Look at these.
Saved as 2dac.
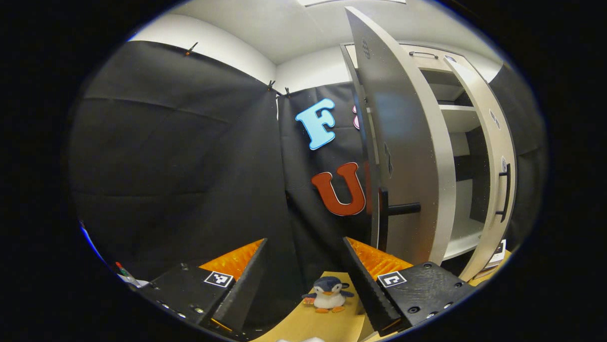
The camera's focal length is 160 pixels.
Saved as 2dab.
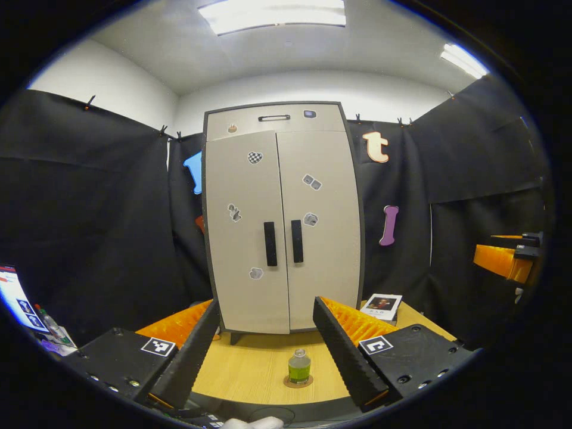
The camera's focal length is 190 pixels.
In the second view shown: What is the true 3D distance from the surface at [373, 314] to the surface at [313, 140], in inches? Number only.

31.4

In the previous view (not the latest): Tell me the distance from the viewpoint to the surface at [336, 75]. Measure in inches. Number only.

57.5

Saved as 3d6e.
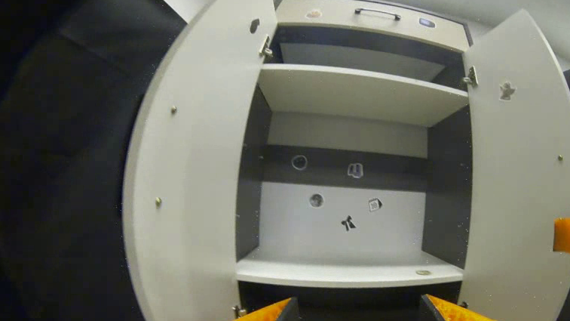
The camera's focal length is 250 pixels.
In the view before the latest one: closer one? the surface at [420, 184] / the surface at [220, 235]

surface at [220, 235]

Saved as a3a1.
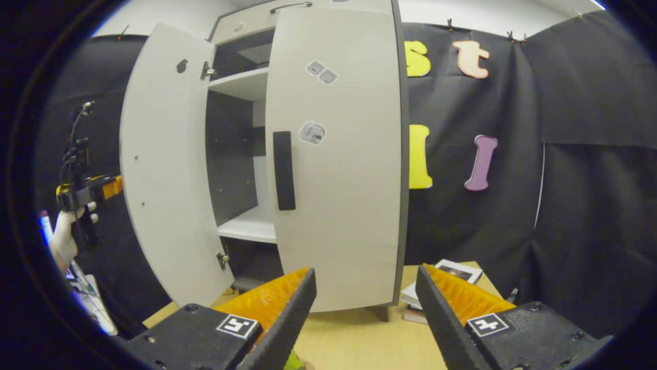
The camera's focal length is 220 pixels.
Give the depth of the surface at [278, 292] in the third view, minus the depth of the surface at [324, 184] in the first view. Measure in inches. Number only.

-16.6

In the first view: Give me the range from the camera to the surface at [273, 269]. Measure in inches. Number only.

31.5

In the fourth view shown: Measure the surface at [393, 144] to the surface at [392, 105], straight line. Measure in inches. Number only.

3.6

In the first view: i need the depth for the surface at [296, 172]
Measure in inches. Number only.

42.4

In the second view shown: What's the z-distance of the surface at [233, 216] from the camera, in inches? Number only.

22.9

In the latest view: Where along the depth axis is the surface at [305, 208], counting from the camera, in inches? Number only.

17.0

